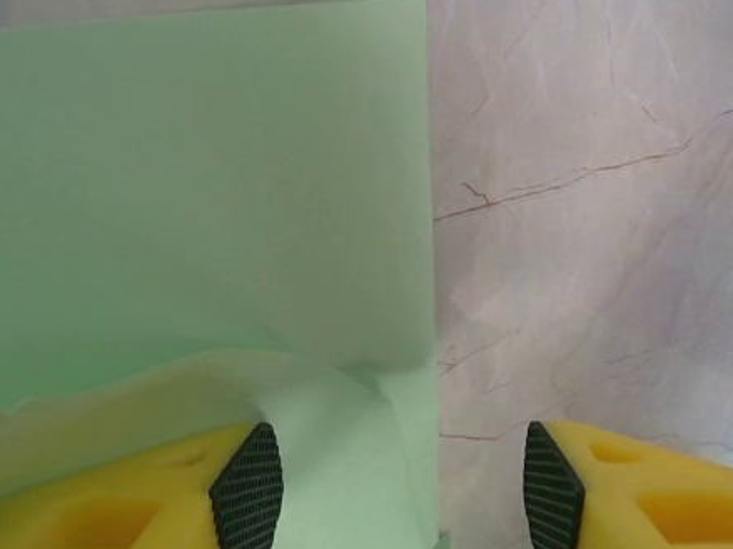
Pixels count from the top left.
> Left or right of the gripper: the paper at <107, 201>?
Left.
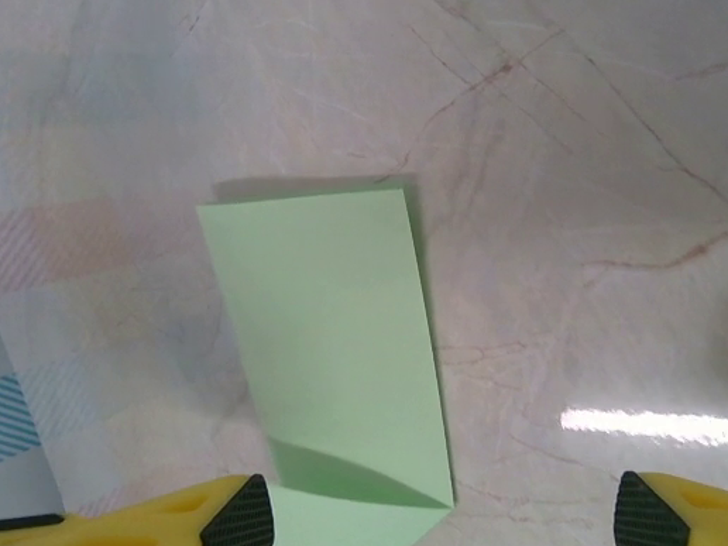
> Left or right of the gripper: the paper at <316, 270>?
Left.
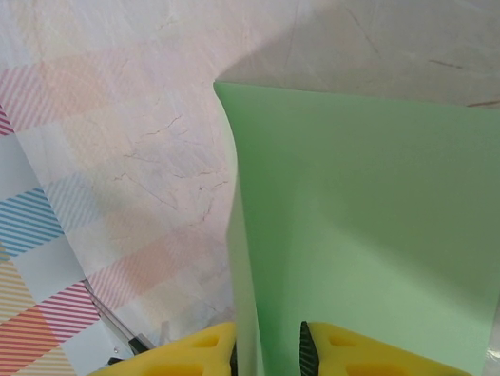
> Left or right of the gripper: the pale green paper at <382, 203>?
Right.
